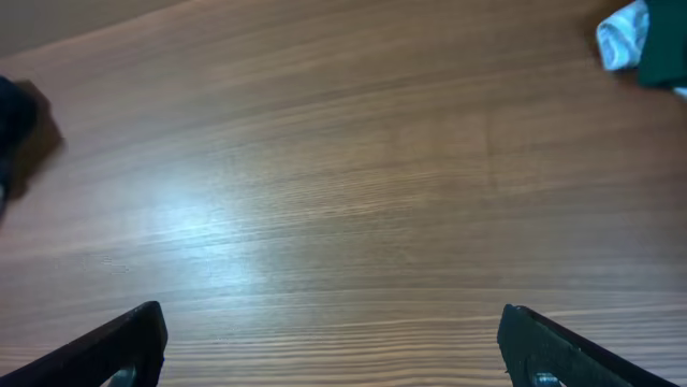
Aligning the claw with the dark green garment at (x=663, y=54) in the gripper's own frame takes 30.9 cm right and 5.4 cm up.
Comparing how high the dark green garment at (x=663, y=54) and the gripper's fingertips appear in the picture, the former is higher.
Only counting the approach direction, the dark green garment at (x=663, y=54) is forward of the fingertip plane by 28.7 cm.
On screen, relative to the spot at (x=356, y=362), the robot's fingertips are higher.
